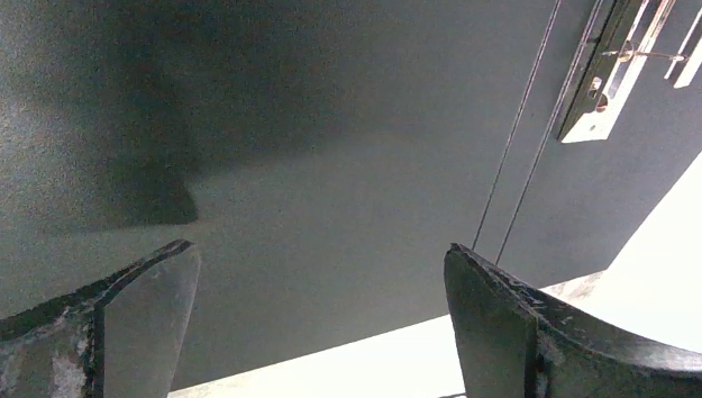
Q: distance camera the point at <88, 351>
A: Around 0.084 m.
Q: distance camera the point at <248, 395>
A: Around 0.244 m.
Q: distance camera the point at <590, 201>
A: Around 0.253 m.
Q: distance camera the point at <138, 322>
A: Around 0.105 m.
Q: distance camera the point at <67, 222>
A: Around 0.144 m.
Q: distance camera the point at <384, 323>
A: Around 0.248 m.
